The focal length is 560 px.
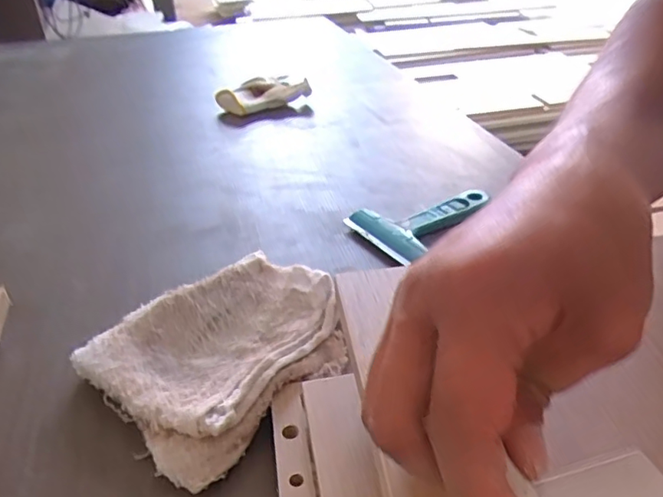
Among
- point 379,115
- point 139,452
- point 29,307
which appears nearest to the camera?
point 139,452

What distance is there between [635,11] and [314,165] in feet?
1.327

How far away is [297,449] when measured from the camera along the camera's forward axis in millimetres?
309

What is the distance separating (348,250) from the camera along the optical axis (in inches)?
19.96

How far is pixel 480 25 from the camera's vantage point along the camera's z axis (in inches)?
103.67

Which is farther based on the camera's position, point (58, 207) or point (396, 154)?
point (396, 154)

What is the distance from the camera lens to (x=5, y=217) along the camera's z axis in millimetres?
577

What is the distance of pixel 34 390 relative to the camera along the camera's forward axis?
0.380m

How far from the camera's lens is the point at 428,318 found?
17.2cm

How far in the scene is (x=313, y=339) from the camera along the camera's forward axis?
0.369 metres

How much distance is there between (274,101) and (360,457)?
26.01 inches

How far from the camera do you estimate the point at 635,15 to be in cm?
32.1

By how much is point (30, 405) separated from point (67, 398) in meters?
0.025

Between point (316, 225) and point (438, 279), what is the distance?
38.5cm

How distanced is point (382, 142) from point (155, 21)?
2.209m

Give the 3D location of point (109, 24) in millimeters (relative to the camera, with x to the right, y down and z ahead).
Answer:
(-983, -994, 2504)

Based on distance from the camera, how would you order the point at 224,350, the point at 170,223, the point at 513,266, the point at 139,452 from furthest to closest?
the point at 170,223, the point at 224,350, the point at 139,452, the point at 513,266

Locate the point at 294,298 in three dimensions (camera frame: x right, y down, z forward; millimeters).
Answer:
(-27, 36, 405)

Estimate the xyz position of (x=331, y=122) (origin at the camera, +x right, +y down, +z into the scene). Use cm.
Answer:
(0.0, -18.0, 80.0)

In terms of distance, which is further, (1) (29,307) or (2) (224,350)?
(1) (29,307)

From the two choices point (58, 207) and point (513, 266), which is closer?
point (513, 266)

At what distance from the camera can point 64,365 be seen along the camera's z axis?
0.390 meters

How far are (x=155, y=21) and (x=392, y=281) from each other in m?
2.552
